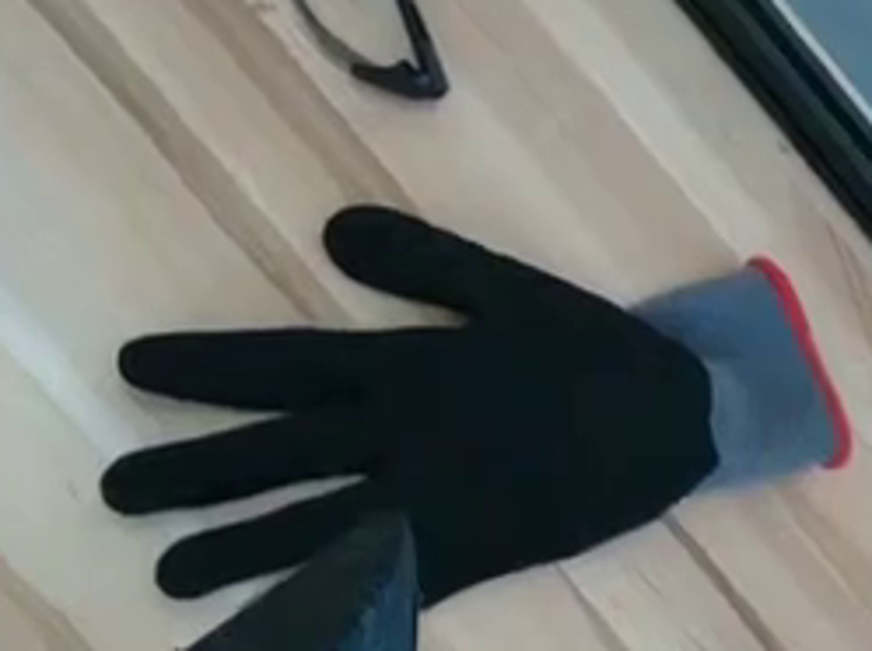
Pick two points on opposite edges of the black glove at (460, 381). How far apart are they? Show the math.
Physical span ≈ 23.4 cm
Endpoints: (110, 501), (779, 273)
Span in the image = √((779 − 110)² + (501 − 273)²) = 707 px
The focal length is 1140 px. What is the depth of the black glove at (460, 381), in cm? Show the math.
Depth = focal length × physical span / span in the image = 1140 × 23.4 / 707 = 37.7 cm
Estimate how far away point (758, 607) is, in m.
0.399
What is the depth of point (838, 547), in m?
0.415
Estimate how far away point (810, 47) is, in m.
0.449
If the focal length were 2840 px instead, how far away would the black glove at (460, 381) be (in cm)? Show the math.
Depth = focal length × physical span / span in the image = 2840 × 23.4 / 707 = 94.0 cm
